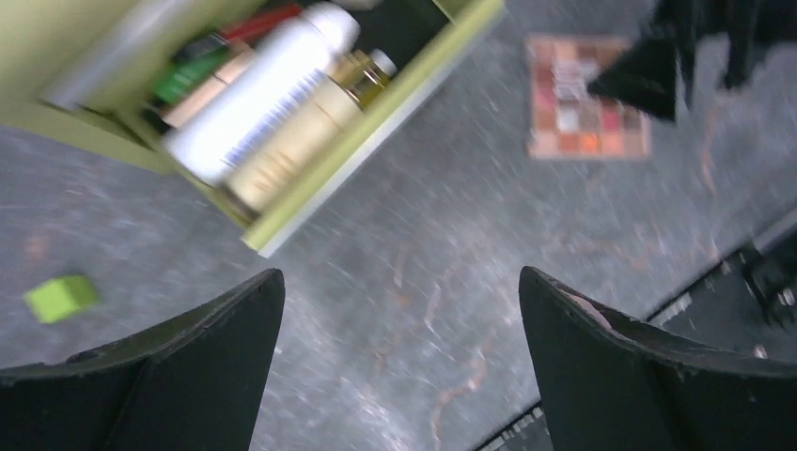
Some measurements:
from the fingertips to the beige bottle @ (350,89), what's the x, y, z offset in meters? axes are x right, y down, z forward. (-0.037, -0.115, 0.138)
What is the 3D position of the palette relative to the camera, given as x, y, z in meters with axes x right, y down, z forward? (0.157, -0.085, 0.346)
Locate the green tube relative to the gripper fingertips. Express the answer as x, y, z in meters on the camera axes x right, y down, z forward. (-0.150, -0.125, 0.132)
